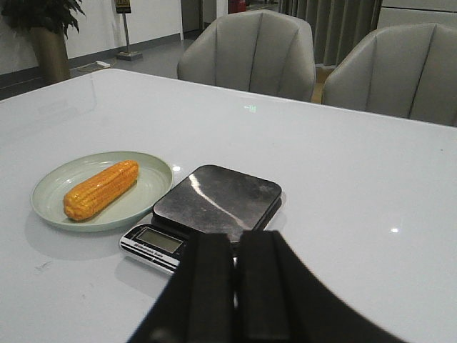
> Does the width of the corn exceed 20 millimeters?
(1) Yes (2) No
1
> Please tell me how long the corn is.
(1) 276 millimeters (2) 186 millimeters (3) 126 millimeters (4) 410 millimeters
3
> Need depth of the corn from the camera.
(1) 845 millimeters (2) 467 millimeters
2
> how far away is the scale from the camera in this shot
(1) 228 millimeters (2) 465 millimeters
2
